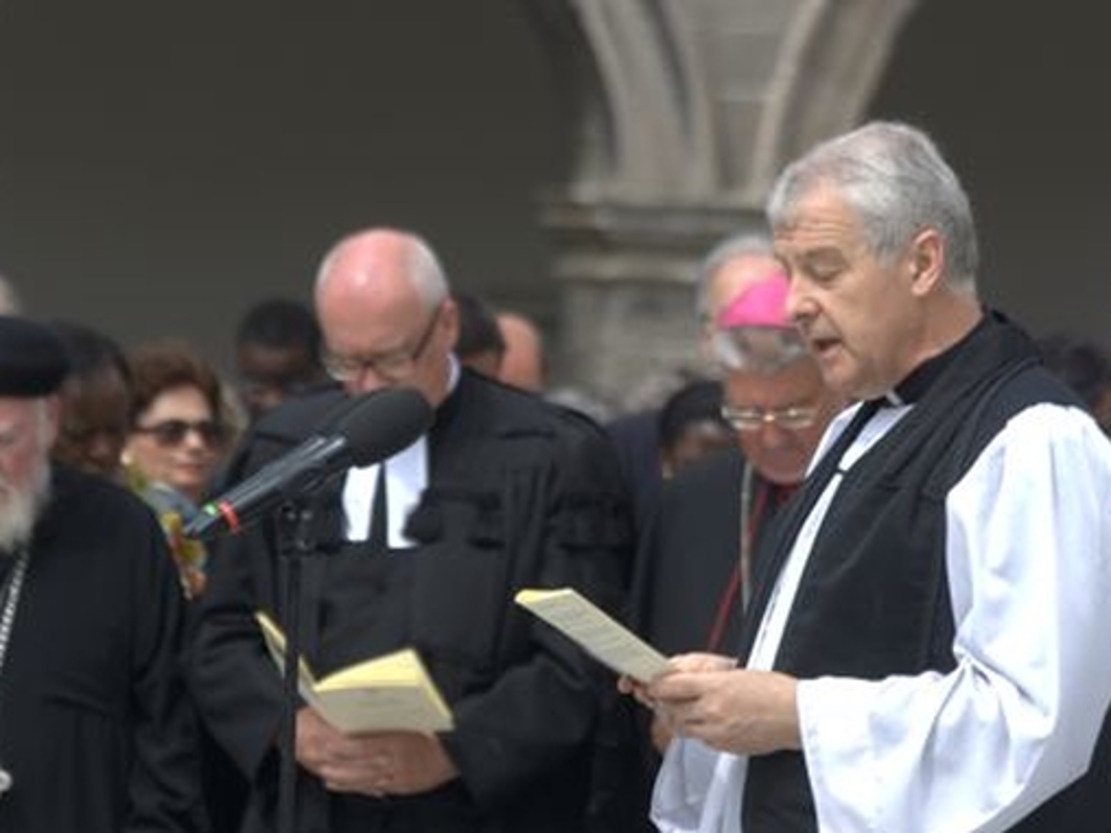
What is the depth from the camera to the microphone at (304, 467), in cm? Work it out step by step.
Opposite edges: (188, 522), (432, 407)
Real size across the view ≈ 39.3 cm
Size in the image = sqrt((432 - 188)^2 + (522 - 407)^2) = 270 px
Focal length ≈ 7550 px
Distance = focal length * real size / size in the image = 7550 * 39.3 / 270 = 1098.9 cm
